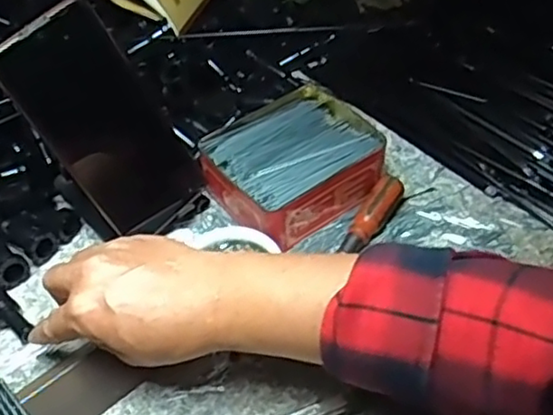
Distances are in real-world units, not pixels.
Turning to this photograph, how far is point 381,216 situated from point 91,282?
0.740ft

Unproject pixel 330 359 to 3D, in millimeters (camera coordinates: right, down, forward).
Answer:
(28, 77, 334)

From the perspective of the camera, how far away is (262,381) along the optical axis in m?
0.422

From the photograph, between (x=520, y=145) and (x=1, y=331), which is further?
(x=520, y=145)

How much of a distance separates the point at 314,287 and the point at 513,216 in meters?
0.241

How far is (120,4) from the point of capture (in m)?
0.591

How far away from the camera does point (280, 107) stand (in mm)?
546

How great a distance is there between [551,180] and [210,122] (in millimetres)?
286

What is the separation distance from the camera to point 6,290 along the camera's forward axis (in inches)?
18.72

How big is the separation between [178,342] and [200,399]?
0.081 m

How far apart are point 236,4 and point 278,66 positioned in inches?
3.71

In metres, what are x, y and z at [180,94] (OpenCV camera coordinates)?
(-0.080, -0.094, 0.547)

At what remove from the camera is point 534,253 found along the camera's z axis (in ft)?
1.591

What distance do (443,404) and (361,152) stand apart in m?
0.228

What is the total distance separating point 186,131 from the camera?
0.555 m

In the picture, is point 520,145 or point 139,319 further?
point 520,145

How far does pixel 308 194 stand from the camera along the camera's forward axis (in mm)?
484

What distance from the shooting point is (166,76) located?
22.12 inches

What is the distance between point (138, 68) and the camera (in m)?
0.593

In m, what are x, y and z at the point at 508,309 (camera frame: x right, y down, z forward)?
(0.106, 0.046, 0.298)

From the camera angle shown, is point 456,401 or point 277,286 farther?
point 277,286

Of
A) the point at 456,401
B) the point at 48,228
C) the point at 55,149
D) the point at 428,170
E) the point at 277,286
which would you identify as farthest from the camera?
the point at 428,170

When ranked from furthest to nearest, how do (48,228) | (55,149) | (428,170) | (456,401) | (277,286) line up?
(428,170) > (48,228) > (55,149) > (277,286) > (456,401)
